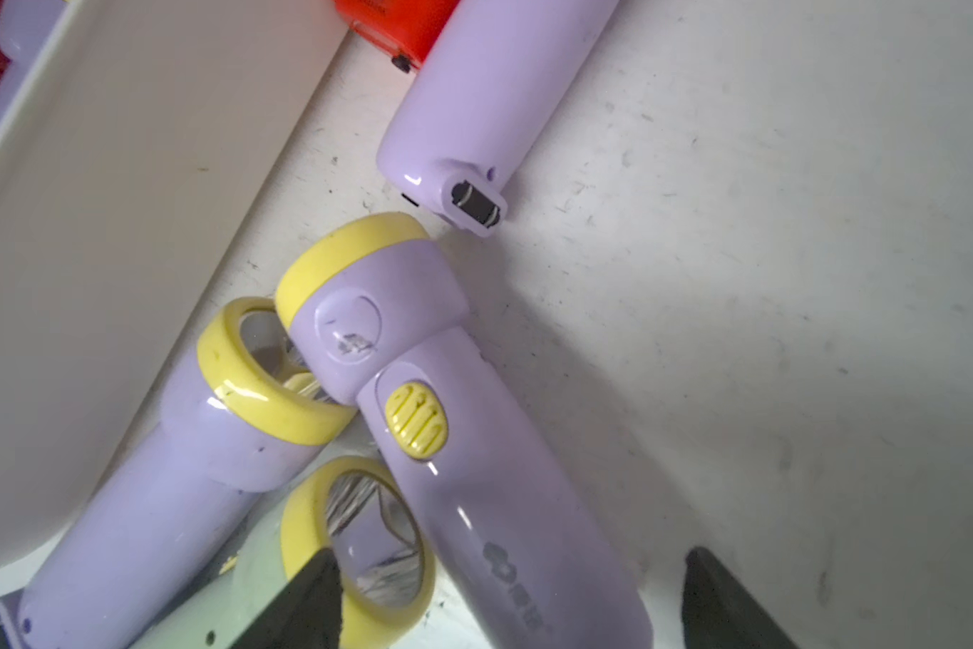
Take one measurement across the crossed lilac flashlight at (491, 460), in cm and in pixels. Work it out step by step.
Real size ≈ 3.5 cm
Edges: (410, 509), (539, 433)
Size in pixels = √((539 − 410)² + (509 − 433)²) = 150 px
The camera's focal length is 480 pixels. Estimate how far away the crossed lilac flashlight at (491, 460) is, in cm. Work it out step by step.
Distance from the camera = focal length × real size / size in pixels = 480 × 3.5 / 150 = 11.2 cm
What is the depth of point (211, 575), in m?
0.153
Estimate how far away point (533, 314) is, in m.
0.149
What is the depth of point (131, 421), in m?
0.172
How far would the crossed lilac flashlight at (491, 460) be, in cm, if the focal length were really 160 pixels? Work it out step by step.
Distance from the camera = focal length × real size / size in pixels = 160 × 3.5 / 150 = 3.7 cm
